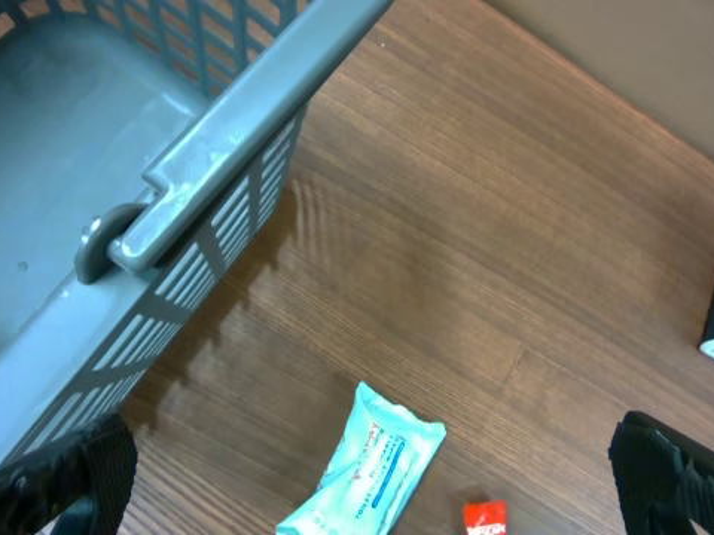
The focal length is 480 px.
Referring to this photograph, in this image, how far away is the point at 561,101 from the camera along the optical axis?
47.1 centimetres

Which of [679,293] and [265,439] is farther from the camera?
[679,293]

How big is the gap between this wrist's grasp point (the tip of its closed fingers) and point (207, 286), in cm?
25.4

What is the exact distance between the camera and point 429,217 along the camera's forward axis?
1.395ft

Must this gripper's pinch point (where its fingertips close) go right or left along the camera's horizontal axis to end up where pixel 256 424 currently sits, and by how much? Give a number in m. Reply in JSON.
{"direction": "left", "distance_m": 0.079}

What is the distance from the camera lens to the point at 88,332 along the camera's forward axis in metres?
0.13

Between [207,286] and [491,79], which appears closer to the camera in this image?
[207,286]

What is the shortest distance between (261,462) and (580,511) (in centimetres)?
26.6

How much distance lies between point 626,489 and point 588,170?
0.43 metres

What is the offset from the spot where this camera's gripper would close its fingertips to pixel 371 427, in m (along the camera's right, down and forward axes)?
(0.008, 0.086, 0.266)

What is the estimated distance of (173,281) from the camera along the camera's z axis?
217 mm

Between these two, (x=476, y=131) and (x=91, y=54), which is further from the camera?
(x=476, y=131)

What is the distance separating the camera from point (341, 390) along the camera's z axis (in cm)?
38.4

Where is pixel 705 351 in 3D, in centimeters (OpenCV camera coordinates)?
(32.5, 7.8, 43.3)

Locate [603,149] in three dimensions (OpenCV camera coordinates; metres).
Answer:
(0.244, -0.117, 0.467)

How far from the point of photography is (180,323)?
0.32 m

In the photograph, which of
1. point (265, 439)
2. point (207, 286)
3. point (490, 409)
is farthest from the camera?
point (490, 409)

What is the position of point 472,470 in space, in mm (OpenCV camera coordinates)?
(93, 164, 386)

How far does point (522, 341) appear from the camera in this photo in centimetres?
41.4

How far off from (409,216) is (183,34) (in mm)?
219

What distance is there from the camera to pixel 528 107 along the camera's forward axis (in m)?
0.46

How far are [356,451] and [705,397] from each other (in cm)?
33.0

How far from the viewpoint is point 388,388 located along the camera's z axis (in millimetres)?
389

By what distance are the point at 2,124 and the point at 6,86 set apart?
29mm

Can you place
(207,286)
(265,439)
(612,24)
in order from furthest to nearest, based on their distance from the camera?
(612,24)
(265,439)
(207,286)

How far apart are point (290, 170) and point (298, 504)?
10.47 inches

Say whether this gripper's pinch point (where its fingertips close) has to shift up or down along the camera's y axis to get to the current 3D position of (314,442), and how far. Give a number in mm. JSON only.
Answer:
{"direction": "down", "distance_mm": 101}
